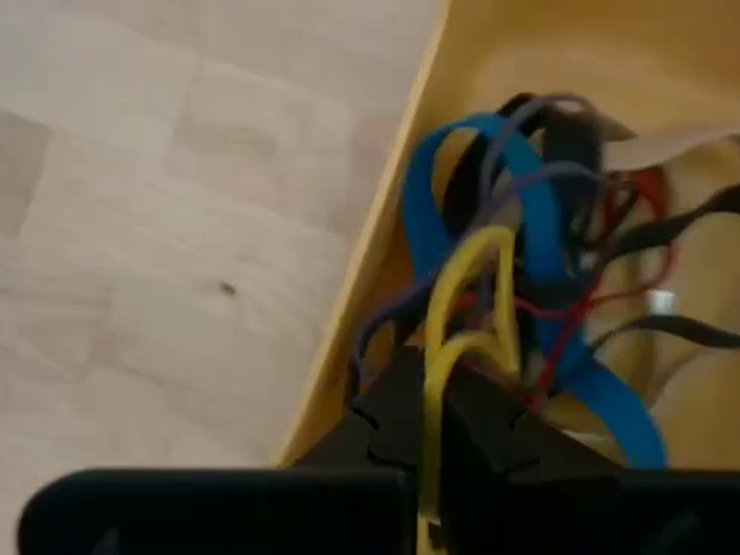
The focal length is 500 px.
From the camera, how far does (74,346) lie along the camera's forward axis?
19.7cm

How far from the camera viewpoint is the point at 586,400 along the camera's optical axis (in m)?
0.146

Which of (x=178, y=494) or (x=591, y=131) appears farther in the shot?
(x=591, y=131)

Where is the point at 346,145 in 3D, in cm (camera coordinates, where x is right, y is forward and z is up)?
(-0.9, 18.0, 4.8)

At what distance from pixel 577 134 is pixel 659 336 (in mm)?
77

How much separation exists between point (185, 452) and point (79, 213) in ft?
0.336

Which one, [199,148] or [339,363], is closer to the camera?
[339,363]

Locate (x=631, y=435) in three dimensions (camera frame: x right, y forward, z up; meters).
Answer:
(0.074, 0.141, -0.045)

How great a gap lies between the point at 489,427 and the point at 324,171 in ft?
0.433

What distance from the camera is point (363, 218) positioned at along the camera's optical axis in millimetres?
181

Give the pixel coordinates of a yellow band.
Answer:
(467, 310)

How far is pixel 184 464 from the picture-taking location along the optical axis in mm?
194

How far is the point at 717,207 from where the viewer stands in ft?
0.490

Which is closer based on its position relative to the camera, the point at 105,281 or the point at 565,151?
the point at 565,151

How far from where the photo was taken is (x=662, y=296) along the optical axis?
0.543 ft

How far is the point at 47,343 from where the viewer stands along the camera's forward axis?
0.199 metres

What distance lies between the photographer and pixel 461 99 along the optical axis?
0.548 feet
